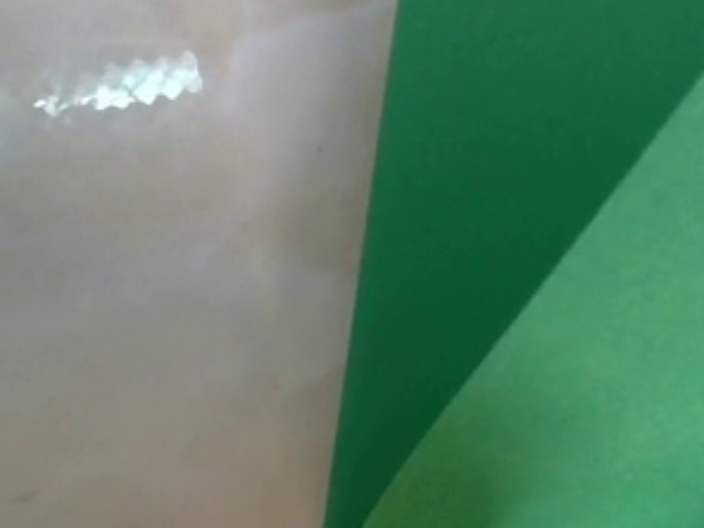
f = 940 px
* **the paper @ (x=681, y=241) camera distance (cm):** 9
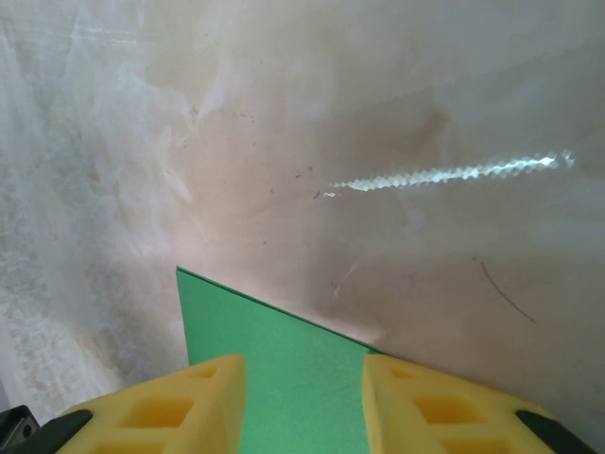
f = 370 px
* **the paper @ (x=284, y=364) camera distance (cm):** 11
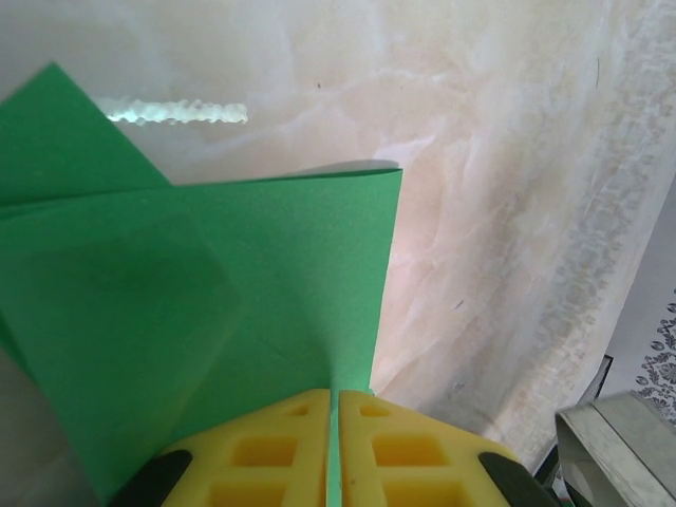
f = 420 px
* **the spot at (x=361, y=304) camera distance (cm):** 9
